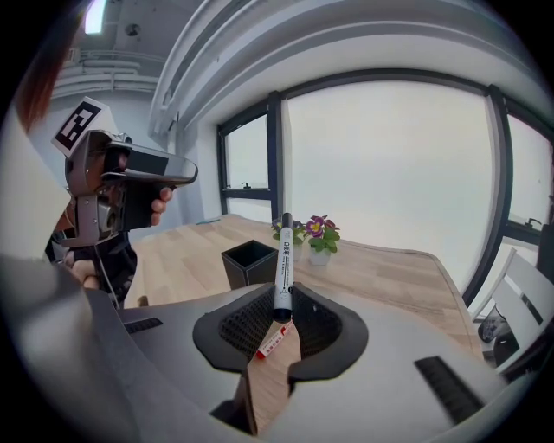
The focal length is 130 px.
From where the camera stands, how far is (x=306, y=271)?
36.4 cm

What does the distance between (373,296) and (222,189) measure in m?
1.736

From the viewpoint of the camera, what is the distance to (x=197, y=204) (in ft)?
4.938

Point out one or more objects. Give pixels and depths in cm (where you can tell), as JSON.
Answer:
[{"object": "pen holder", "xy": [248, 263]}, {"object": "marker", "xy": [283, 259], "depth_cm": 12.7}, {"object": "table", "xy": [390, 278], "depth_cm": 29.1}]

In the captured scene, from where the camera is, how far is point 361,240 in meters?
0.827

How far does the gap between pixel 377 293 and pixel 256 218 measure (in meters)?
1.233

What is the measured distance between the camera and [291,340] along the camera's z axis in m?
0.175

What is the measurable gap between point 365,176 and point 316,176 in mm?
344

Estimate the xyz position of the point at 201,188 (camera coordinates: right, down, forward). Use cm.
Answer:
(-95.8, -37.0, 137.2)

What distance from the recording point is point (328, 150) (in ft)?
2.694

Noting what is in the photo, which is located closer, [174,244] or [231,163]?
[174,244]

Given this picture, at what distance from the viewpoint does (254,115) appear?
1028 mm

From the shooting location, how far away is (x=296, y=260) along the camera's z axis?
41.3cm

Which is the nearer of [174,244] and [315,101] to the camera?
[174,244]

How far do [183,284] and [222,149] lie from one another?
160.2 centimetres

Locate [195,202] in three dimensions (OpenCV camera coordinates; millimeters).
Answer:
(-1166, -233, 1545)

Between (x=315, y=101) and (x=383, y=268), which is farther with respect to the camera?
(x=315, y=101)

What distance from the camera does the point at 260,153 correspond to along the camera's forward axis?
1.147 metres
